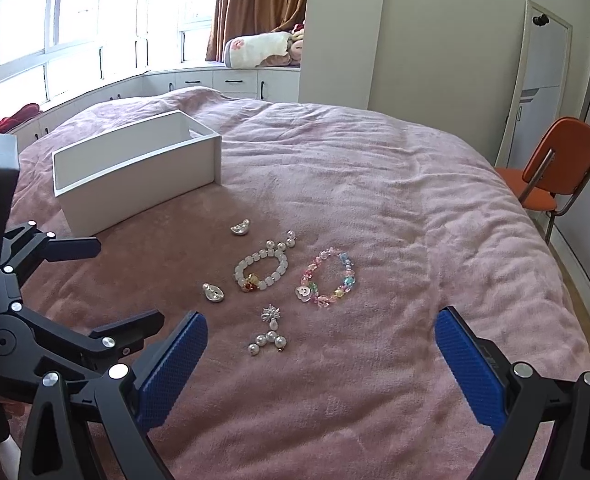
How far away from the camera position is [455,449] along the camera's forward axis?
0.542ft

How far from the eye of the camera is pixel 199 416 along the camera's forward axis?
0.214m

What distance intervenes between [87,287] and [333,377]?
1.072ft

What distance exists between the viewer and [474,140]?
1.326m

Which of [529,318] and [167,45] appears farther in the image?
[167,45]

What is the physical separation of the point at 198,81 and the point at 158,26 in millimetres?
1285

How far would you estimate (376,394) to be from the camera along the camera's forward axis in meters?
0.223

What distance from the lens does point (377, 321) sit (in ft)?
0.927

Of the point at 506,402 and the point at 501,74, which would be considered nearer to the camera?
the point at 506,402

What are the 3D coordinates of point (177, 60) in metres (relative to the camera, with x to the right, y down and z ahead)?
(-1.245, -1.777, 2.255)

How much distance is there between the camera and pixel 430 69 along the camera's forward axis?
1.166m

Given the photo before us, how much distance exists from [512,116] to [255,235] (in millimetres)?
1616

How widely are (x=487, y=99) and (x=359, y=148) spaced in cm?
119.8

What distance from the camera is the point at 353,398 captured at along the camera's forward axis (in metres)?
0.222

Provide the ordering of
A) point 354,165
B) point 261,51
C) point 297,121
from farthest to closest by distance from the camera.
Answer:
point 261,51, point 297,121, point 354,165

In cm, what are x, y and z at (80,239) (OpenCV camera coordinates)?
(-18.0, 0.1, 18.5)

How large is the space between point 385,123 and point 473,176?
0.369 m

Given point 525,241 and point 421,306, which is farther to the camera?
point 525,241

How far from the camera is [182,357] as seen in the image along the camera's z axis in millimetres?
93

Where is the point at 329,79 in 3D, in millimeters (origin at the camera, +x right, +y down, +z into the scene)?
(164, -834, 1293)

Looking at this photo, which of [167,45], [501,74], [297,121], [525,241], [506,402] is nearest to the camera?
[506,402]

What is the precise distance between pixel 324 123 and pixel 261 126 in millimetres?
180

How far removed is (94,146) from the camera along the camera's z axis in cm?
41.4
